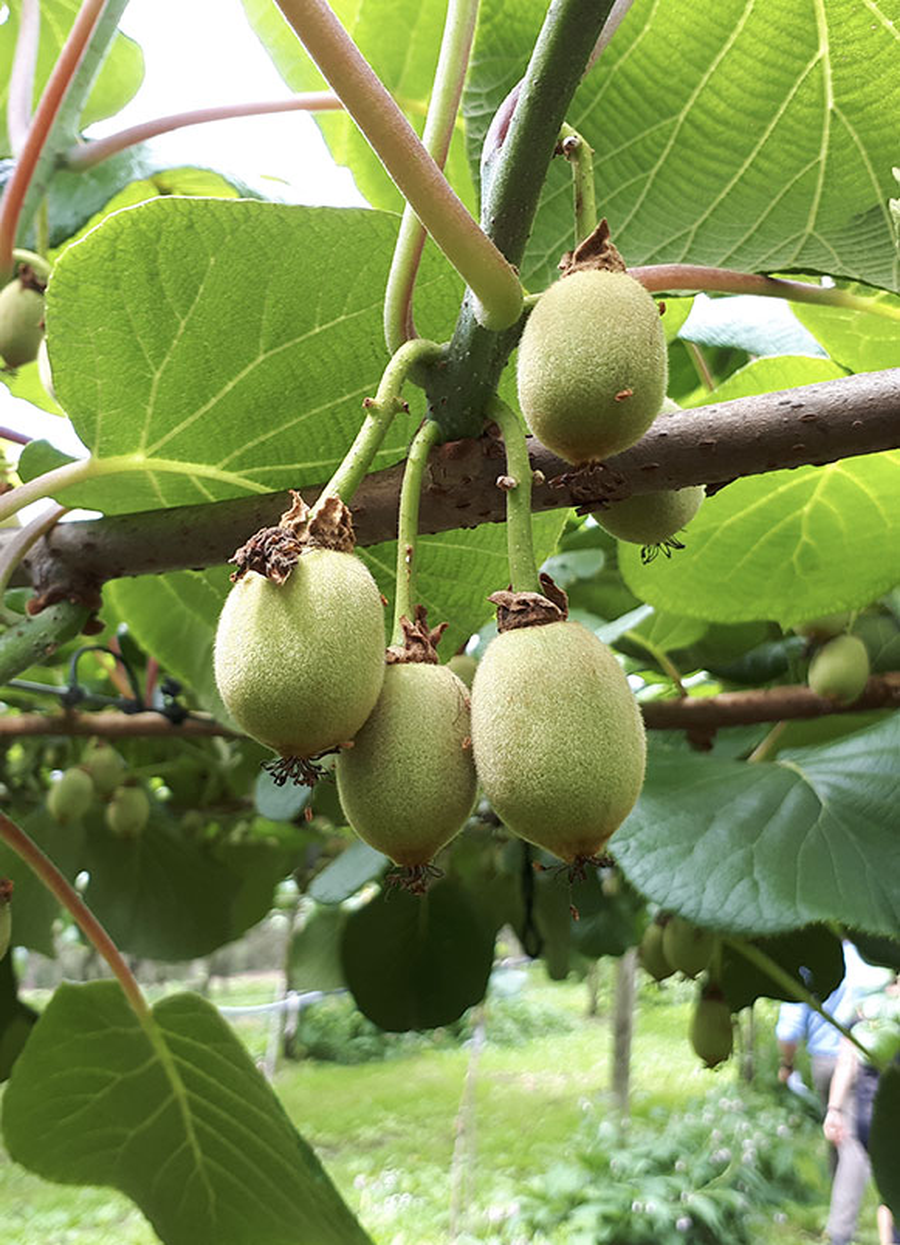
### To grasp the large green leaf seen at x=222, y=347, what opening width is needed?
Around 98 mm across.

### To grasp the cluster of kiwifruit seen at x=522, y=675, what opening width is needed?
Around 104 mm across.

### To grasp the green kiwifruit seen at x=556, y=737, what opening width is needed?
Around 40 mm across.

